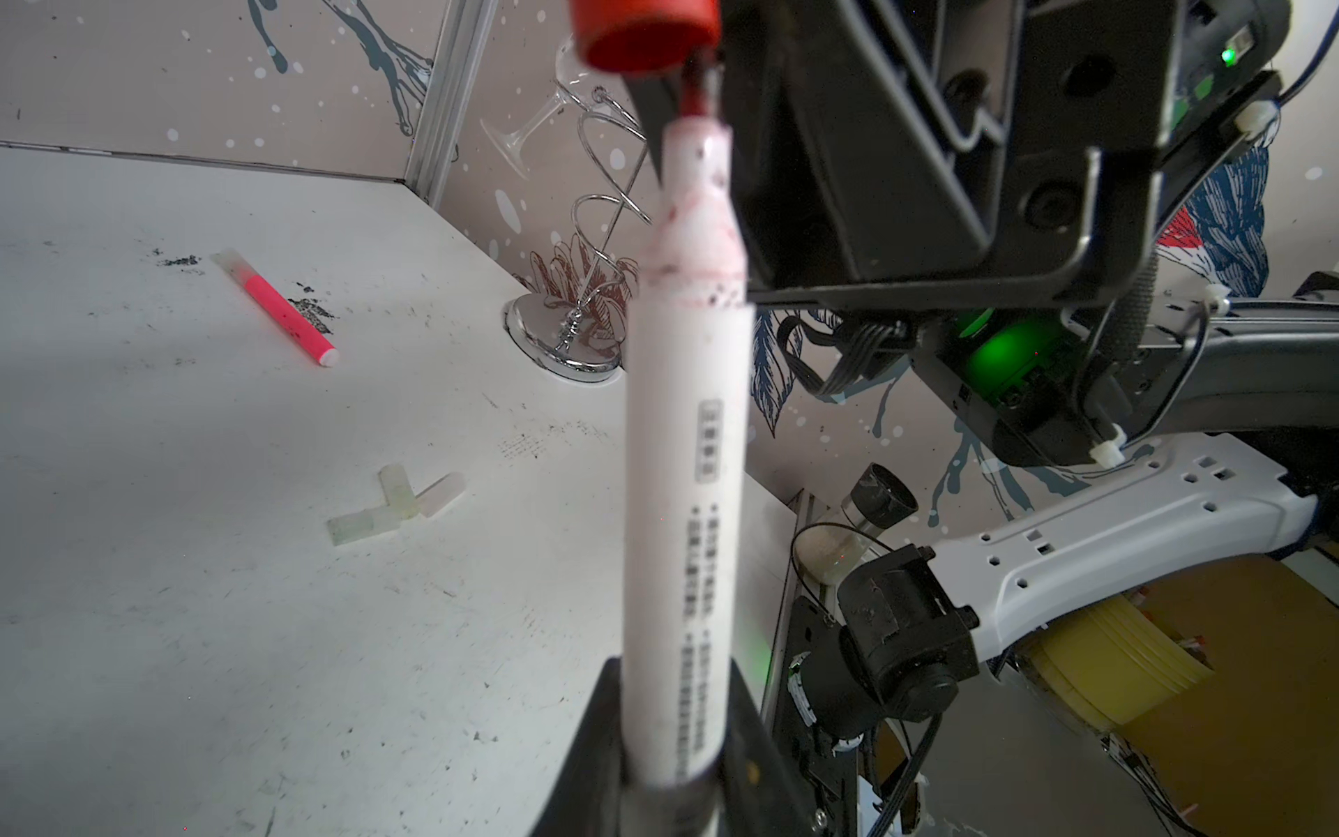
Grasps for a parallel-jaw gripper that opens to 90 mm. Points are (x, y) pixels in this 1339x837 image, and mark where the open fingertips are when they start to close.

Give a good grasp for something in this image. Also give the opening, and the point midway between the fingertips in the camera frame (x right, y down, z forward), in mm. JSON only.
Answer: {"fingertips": [[247, 322], [296, 301]], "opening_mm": 48, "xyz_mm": [-318, -73, 381]}

